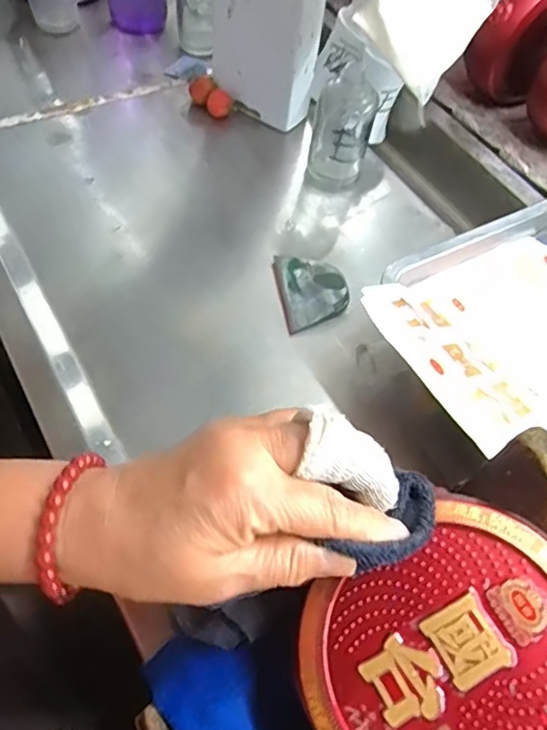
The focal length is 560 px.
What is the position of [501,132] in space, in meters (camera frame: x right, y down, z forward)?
(0.248, -0.253, 0.610)

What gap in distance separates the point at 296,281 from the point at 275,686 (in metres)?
0.321

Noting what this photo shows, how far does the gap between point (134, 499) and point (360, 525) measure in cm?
9.5

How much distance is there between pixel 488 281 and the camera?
1.489 feet

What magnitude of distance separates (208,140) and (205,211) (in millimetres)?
84

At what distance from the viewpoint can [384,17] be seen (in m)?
0.390

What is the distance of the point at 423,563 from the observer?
25.5 centimetres

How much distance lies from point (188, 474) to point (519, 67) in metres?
0.596

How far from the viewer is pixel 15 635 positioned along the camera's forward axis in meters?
0.402

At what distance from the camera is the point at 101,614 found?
46.8 centimetres

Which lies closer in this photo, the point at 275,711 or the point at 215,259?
the point at 275,711

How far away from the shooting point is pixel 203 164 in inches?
26.50

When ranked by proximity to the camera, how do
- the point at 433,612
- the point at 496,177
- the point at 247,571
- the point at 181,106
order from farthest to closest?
1. the point at 181,106
2. the point at 496,177
3. the point at 433,612
4. the point at 247,571

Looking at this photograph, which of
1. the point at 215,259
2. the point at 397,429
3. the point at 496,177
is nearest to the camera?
the point at 397,429

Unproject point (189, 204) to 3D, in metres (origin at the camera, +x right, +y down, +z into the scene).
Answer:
(-0.105, -0.200, 0.702)

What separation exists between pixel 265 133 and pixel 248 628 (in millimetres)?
535

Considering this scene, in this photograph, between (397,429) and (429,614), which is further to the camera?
(397,429)

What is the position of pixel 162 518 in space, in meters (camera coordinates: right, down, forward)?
(-0.043, 0.060, 0.219)

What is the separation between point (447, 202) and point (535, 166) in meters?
0.103

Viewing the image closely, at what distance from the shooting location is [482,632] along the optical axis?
240 mm

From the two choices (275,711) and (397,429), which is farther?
(397,429)

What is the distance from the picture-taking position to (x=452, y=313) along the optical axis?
1.417 feet

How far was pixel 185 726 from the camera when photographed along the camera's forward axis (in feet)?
0.899
